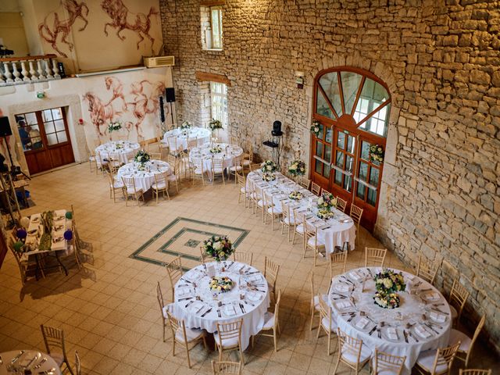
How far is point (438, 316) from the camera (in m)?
5.645
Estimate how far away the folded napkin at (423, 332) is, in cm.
539.8
